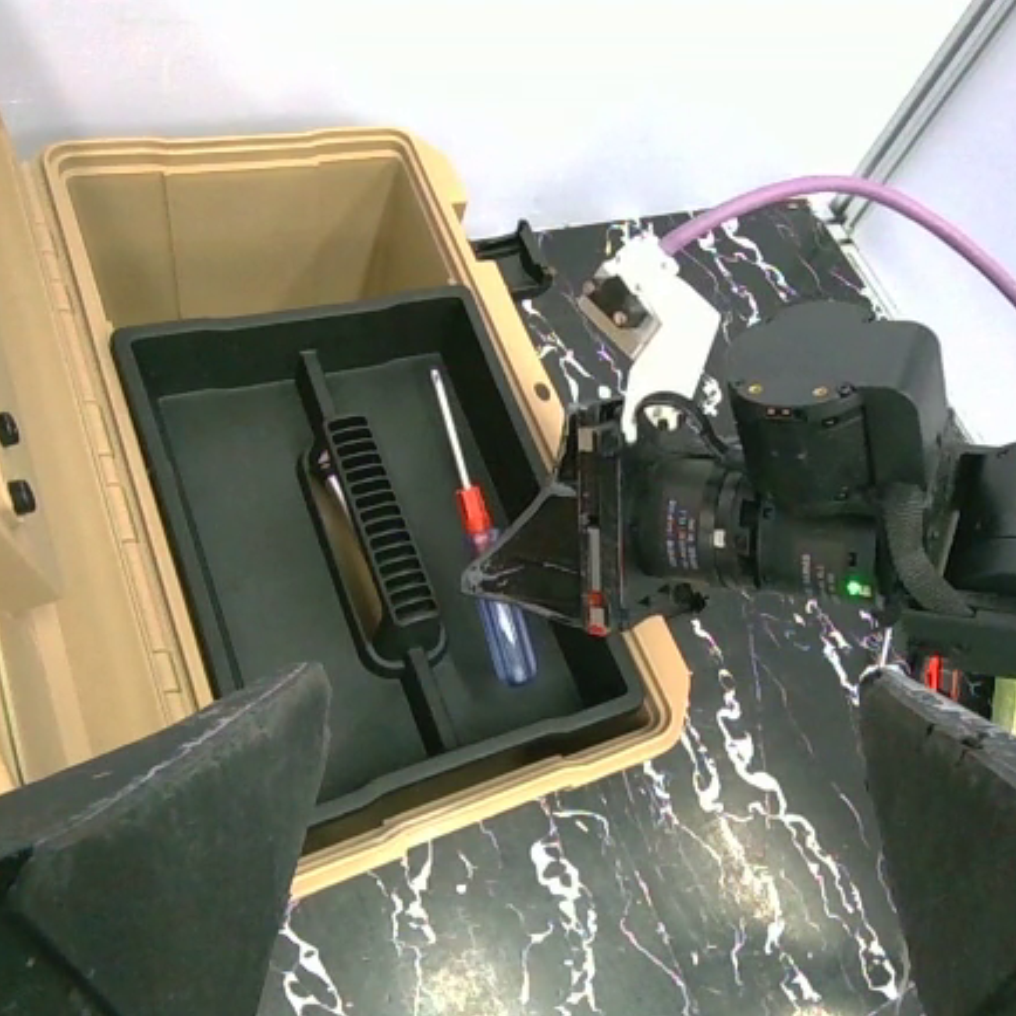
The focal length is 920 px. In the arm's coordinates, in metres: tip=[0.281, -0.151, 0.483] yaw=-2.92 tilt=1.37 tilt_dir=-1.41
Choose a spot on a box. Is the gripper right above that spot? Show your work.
Box: at (26, 628)
Spot straight below the gripper: (351, 952)
Error right in the image ~ -0.161 m
Error up in the image ~ 0.098 m
Image right, in the arm's axes = (cos(yaw), sin(yaw)) = (cos(-2.92), sin(-2.92)) = (-0.976, -0.220)
Image up, in the arm's axes = (-sin(yaw), cos(yaw)) = (0.220, -0.976)
Move = error right * image right + error up * image up = -0.161 * (-0.976, -0.220) + 0.098 * (0.220, -0.976) = (0.179, -0.060) m
Target = tip + move = (0.281, -0.151) + (0.179, -0.060) = (0.460, -0.211) m
Distance to move = sqrt(0.179**2 + (-0.060)**2) = 0.189 m
Lined up (within 0.02 m)? 0.189 >= 0.02, so no
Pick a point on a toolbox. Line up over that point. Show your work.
Toolbox: at (90, 546)
Spot straight below the gripper: (351, 952)
Error right in the image ~ -0.151 m
Error up in the image ~ 0.147 m
Image right, in the arm's axes = (cos(yaw), sin(yaw)) = (cos(-2.92), sin(-2.92)) = (-0.976, -0.220)
Image up, in the arm's axes = (-sin(yaw), cos(yaw)) = (0.220, -0.976)
Move = error right * image right + error up * image up = -0.151 * (-0.976, -0.220) + 0.147 * (0.220, -0.976) = (0.180, -0.110) m
Target = tip + move = (0.281, -0.151) + (0.180, -0.110) = (0.461, -0.261) m
Distance to move = sqrt(0.180**2 + (-0.110)**2) = 0.211 m
Lined up before moving (within 0.02 m)? 0.211 >= 0.02, so no
